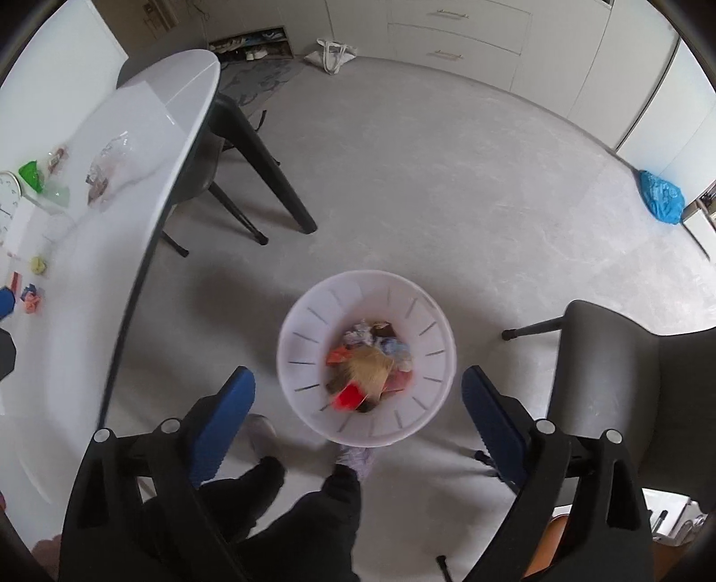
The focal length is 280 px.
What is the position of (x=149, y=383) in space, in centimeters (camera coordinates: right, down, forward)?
(-94.1, 40.0, 94.0)

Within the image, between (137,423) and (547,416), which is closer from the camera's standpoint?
(547,416)

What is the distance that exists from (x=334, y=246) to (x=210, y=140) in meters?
0.576

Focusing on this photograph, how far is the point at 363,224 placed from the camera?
1.021 metres

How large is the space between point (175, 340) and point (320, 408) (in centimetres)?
90.9

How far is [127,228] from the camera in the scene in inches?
8.42

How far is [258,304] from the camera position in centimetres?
97.9

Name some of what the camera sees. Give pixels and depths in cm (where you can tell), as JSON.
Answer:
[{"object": "clear crumpled wrapper", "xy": [108, 166]}, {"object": "brown cardboard wad", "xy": [369, 367]}, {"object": "white bin", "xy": [309, 358], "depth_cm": 47.2}, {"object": "yellow wad", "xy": [39, 265]}]

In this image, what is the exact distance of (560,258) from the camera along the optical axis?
894mm

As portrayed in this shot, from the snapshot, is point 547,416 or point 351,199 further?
point 351,199

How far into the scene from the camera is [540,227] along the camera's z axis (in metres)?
0.939

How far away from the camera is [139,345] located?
3.264 feet

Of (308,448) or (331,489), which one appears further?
(308,448)

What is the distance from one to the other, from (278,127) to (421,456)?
1.640m

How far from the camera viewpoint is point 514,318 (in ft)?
2.818

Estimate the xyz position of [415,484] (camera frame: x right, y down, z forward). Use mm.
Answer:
(193, 627, 743)

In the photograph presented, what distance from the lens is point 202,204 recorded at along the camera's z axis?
116.3 cm

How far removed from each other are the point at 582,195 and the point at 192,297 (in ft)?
6.190
